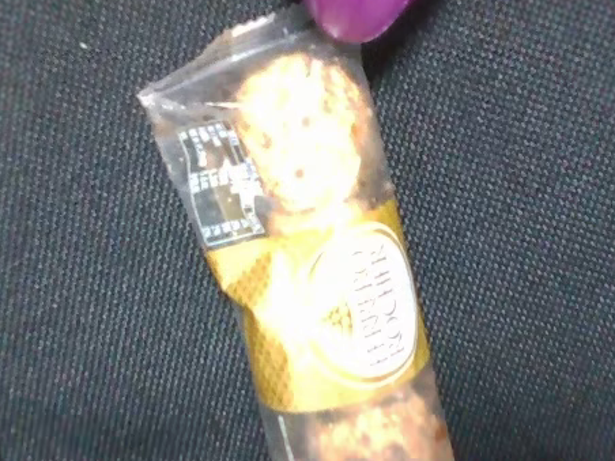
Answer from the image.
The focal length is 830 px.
### Compute the depth of the point at [471, 460] in camera coordinates. Report lengths in millimetres.
Approximately 228 mm

### Given the point at [346, 395] and the point at [520, 342], return the one farther from the camera.
The point at [520, 342]

### Which one's further back, the point at [595, 68] or the point at [365, 14]?
The point at [595, 68]

### The point at [97, 269] and the point at [350, 3]: which one is nearer to the camera?
The point at [350, 3]

### Not the pixel distance, the real one: how far is the point at [365, 14] from the point at [520, 342]? Report lengths in millimetres.
Approximately 99 mm

